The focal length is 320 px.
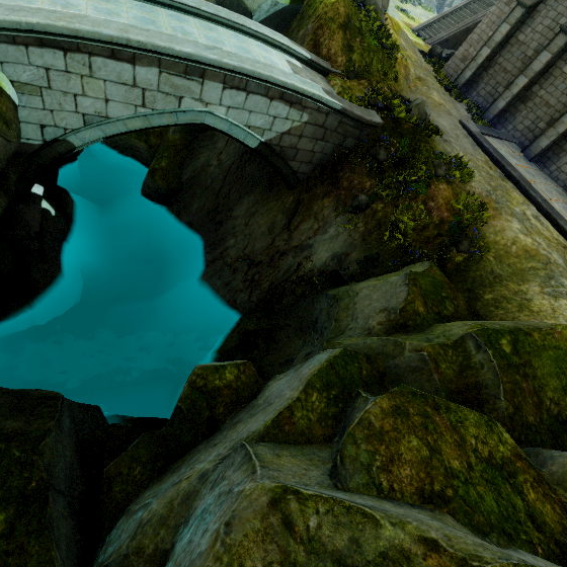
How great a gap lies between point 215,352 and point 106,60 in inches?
374

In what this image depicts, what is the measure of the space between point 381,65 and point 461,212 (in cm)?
715

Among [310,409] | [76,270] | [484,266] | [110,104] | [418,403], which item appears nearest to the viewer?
[418,403]

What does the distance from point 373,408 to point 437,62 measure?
23065 millimetres

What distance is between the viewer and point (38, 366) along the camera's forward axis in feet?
40.6

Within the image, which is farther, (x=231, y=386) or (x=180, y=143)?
(x=180, y=143)

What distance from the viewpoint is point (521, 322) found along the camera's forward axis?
744cm

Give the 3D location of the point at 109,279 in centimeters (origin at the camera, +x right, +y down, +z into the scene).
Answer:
(-792, -19, 1500)

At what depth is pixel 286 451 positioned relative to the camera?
502 cm

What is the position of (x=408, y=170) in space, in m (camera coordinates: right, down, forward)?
(4.44, -4.01, 11.26)

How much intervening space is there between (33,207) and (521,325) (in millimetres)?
13845

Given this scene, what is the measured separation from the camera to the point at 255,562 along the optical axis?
9.49 feet

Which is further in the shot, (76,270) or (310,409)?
(76,270)

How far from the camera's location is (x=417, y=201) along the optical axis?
10904mm

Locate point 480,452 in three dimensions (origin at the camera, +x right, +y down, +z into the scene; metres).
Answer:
(2.73, 2.33, 4.50)

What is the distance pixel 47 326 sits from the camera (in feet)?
43.4

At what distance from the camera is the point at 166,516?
488cm

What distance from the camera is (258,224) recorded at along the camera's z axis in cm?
1346

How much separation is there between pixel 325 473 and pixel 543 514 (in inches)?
112

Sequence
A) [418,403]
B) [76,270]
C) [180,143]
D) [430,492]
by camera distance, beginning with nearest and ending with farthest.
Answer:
[430,492] < [418,403] < [76,270] < [180,143]

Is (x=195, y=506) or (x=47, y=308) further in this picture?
(x=47, y=308)

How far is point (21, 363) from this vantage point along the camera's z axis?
12.1 meters

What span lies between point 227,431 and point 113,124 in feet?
27.1
